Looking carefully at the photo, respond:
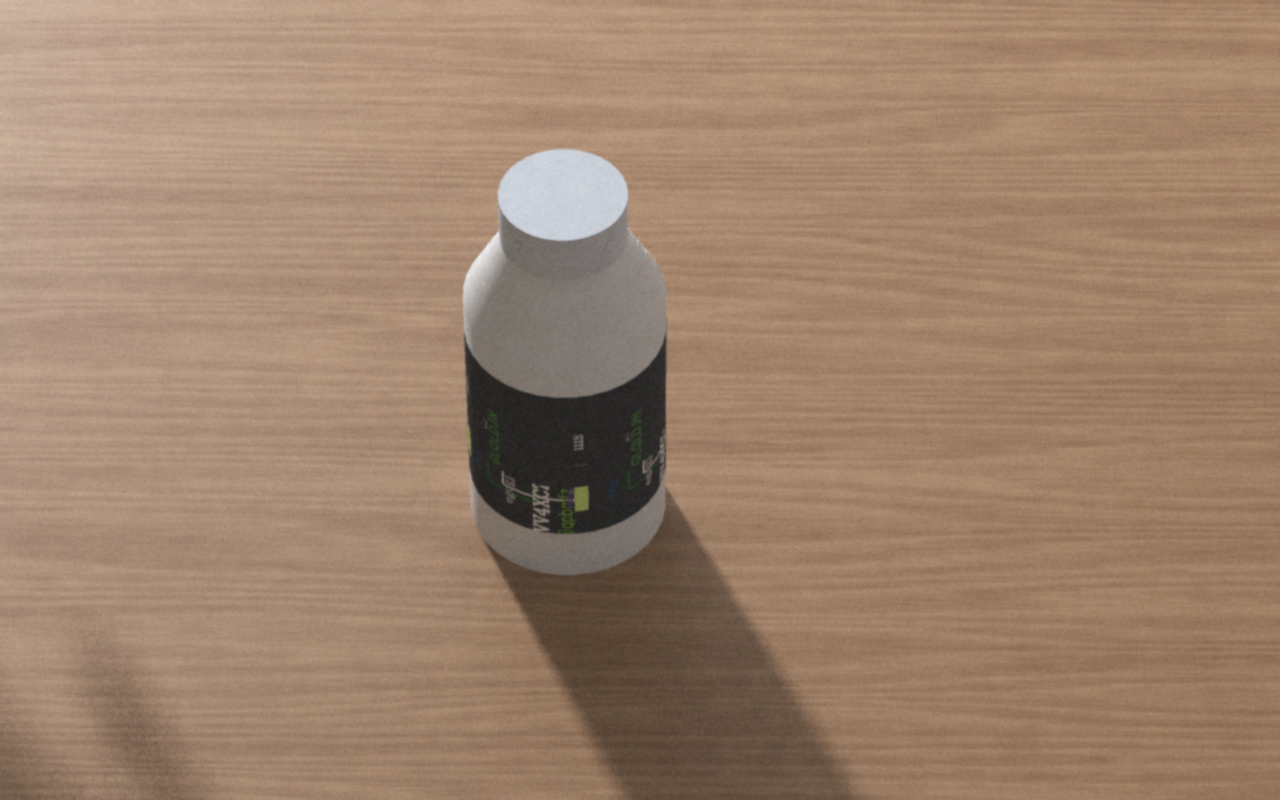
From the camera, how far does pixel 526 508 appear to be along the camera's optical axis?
3.871 feet

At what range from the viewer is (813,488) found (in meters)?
1.214

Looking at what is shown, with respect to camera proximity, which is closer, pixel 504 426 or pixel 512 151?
pixel 504 426

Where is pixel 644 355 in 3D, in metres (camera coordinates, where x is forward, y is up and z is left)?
(1.151, 0.010, -0.001)

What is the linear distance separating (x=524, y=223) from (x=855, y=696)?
0.142 meters

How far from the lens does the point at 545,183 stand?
3.727 feet

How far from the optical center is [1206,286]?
4.139 feet

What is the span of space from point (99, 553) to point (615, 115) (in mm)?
199

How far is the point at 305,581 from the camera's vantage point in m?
1.193

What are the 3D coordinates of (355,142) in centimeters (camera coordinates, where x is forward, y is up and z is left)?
(129.8, 6.8, 7.5)

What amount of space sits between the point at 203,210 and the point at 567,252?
183 millimetres

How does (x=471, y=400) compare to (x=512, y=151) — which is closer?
(x=471, y=400)

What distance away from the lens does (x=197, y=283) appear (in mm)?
1263

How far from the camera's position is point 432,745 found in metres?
1.158

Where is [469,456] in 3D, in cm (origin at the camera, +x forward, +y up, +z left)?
(119.4, -1.4, 4.1)

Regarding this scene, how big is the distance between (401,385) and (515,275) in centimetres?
10.8

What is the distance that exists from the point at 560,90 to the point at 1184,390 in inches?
7.59

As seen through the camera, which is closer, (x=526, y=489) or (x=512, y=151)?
(x=526, y=489)

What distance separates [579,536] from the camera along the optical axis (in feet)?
3.887

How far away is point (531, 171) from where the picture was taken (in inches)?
44.83

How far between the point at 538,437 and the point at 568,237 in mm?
59
